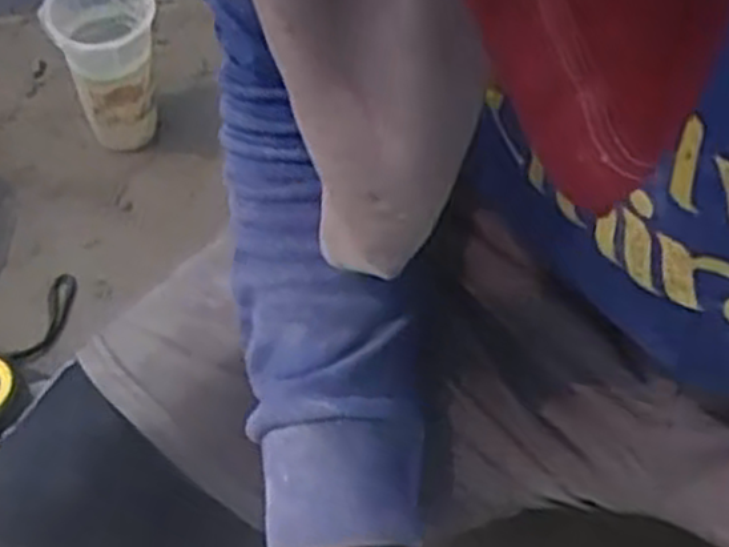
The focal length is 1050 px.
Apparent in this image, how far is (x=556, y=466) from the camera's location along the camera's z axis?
0.517 metres

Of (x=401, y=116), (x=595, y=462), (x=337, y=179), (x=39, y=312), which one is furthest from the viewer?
(x=39, y=312)

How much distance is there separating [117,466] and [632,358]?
0.249 m

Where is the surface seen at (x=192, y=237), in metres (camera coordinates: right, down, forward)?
(-0.158, -0.033, 0.958)

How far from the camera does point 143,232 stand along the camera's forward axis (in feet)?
3.091

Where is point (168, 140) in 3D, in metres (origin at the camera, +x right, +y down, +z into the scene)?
(-0.188, -0.127, 1.000)

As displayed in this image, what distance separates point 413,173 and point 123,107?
625 mm

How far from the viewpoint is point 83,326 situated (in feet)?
2.825

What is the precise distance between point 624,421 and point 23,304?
1.800ft

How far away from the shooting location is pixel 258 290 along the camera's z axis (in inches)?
18.66

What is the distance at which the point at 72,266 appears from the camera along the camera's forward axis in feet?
2.931

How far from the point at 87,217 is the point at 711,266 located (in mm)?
674

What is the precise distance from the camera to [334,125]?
1.134ft

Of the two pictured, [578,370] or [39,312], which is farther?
[39,312]

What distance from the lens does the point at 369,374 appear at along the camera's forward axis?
47.1 centimetres

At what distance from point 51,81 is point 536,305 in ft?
2.119

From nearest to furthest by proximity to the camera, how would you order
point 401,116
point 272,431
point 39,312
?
point 401,116 < point 272,431 < point 39,312

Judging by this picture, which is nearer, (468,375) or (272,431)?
(272,431)

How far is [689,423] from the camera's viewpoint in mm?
510

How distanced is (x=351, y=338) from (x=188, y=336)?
0.314 feet

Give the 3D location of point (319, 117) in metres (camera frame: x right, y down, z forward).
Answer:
(-0.015, -0.051, 0.346)

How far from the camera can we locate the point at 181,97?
102.8 cm

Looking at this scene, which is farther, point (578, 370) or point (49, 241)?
point (49, 241)
